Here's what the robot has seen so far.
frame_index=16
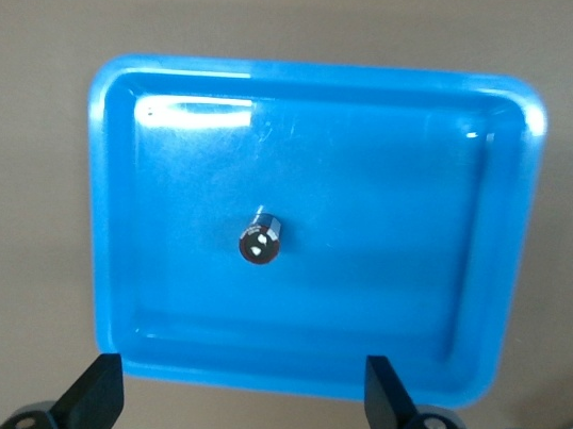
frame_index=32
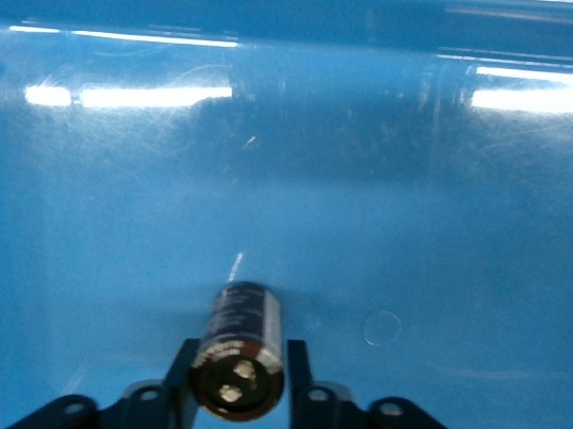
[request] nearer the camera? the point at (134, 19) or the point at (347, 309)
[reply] the point at (134, 19)
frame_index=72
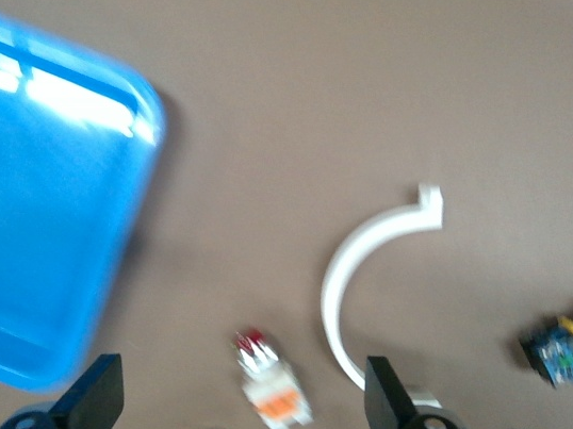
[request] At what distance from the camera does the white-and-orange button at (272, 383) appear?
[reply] 31.8 cm
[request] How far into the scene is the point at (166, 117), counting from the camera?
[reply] 32.7 cm
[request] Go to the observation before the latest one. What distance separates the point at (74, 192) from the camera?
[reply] 15.7 cm
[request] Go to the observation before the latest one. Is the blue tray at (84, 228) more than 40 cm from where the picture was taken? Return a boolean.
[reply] false
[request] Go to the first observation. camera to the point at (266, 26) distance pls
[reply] 31.7 cm
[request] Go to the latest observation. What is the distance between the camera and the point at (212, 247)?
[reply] 33.7 cm
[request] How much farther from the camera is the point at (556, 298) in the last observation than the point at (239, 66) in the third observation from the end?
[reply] 5.3 cm
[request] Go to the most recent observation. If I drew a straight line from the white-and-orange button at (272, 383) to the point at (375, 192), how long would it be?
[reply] 17.3 cm
